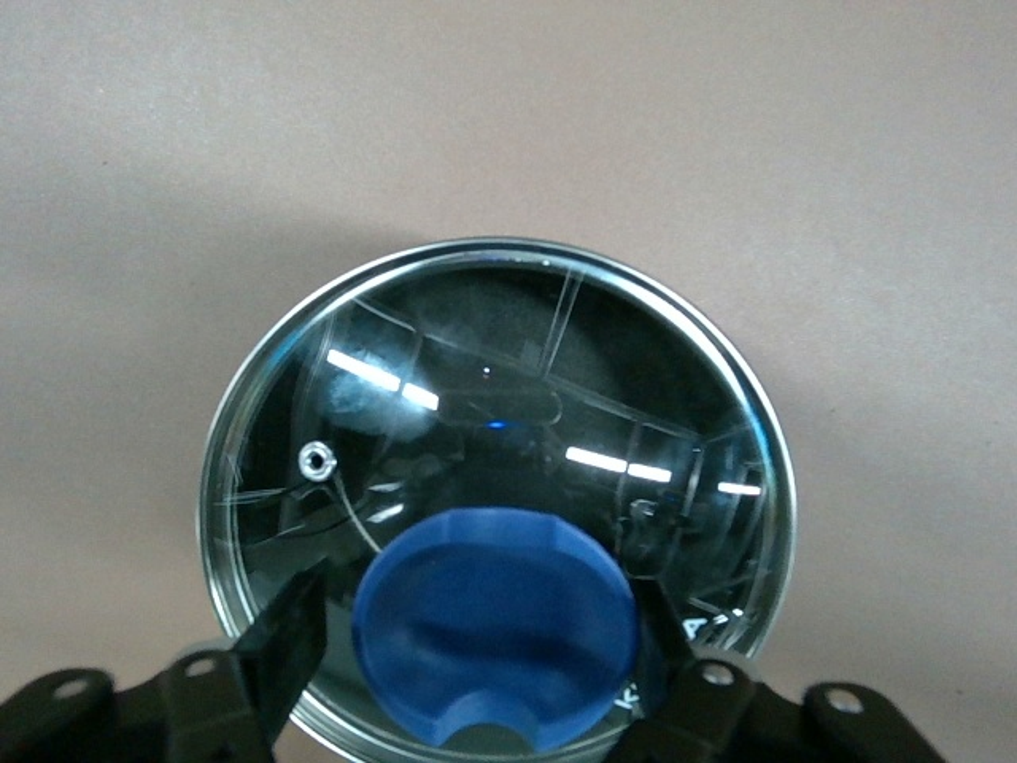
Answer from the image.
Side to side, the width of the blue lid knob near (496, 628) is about 0.061 meters.
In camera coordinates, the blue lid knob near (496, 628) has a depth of 0.130 meters.
